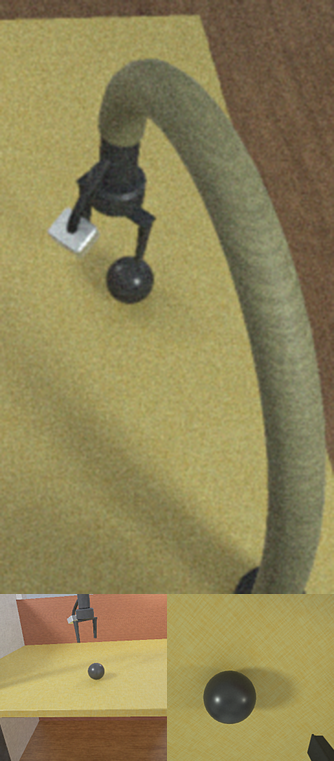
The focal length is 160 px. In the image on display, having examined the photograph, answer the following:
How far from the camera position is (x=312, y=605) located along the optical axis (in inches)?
9.13

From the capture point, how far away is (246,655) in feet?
0.807

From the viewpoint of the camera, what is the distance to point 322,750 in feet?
0.277

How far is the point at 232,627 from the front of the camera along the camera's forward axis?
0.226 meters

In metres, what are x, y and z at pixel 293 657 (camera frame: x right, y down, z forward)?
(0.065, -0.031, 0.259)

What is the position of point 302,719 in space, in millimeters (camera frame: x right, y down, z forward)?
(93, 75, 310)

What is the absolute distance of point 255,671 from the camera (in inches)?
10.19

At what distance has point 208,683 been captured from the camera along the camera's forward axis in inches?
8.35

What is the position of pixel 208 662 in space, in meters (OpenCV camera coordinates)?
(-0.063, -0.022, 0.242)

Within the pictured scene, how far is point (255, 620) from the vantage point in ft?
0.747

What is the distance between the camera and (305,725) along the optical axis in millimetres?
317

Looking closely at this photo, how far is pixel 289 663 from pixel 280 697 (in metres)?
0.061

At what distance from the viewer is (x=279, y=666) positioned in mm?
261

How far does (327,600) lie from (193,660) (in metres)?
0.206
